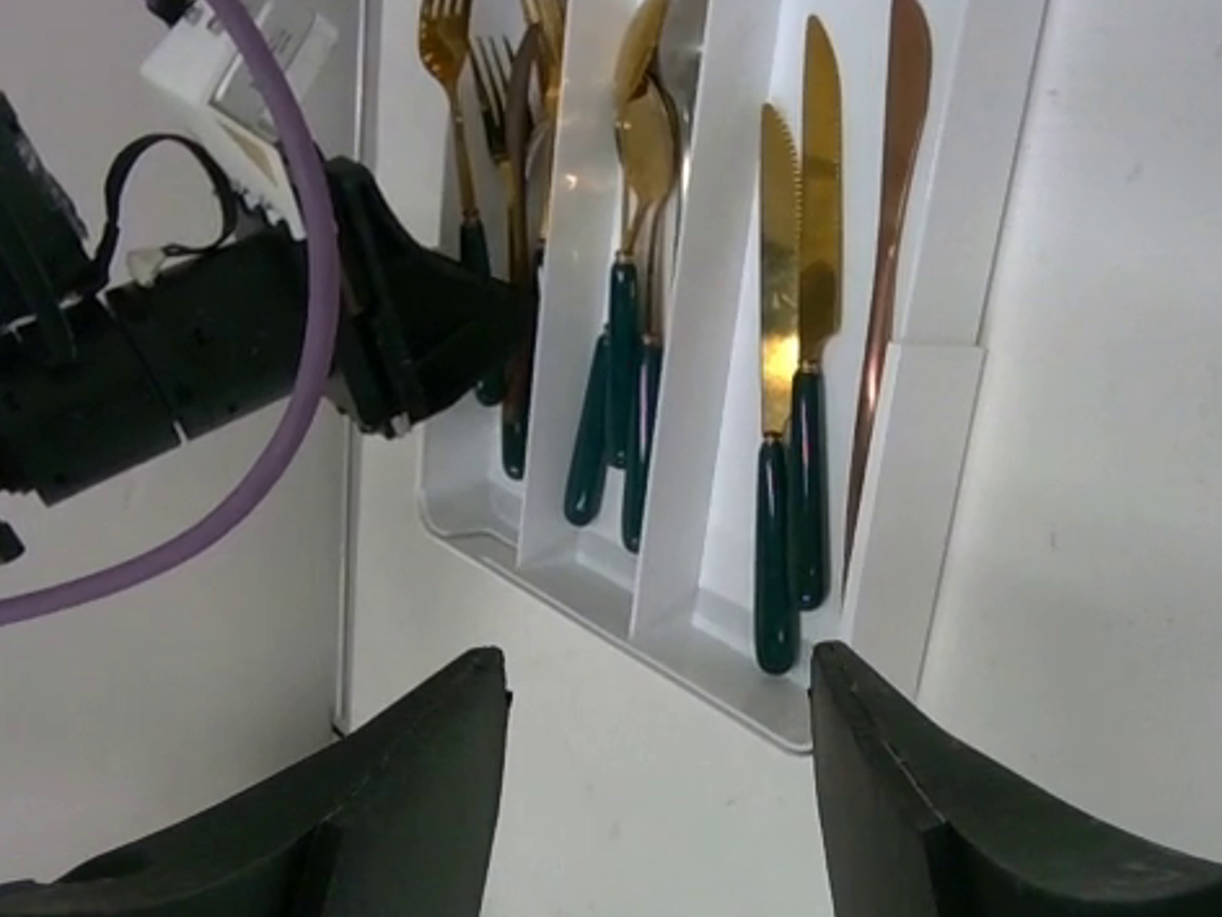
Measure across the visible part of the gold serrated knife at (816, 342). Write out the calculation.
True size ≈ 18.7 cm
Opposite edges: (806, 610), (828, 40)
Size in the image = √((828 − 806)² + (610 − 40)²) = 570 px
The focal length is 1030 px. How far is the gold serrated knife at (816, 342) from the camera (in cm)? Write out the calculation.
Distance from the camera = focal length × true size ÷ size in the image = 1030 × 18.7 ÷ 570 = 33.8 cm
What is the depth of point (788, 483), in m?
0.35
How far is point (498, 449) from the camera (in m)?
0.51
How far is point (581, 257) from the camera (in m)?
0.42
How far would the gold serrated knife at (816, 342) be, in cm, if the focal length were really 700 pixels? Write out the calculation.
Distance from the camera = focal length × true size ÷ size in the image = 700 × 18.7 ÷ 570 = 23.0 cm
